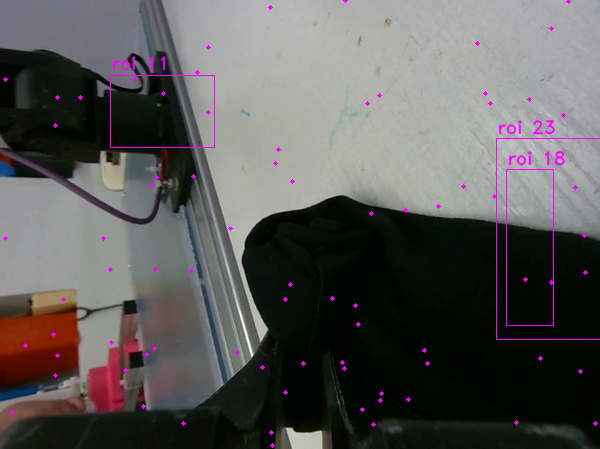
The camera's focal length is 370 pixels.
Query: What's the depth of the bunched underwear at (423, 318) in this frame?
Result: ~9.2 centimetres
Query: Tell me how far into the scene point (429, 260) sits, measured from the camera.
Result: ~9.1 centimetres
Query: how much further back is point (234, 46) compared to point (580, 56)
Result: ~15.2 centimetres
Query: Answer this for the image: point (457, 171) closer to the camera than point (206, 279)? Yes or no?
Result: yes
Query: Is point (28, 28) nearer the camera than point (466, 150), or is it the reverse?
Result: point (466, 150)
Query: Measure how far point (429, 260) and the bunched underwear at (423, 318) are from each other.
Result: ~1.5 centimetres
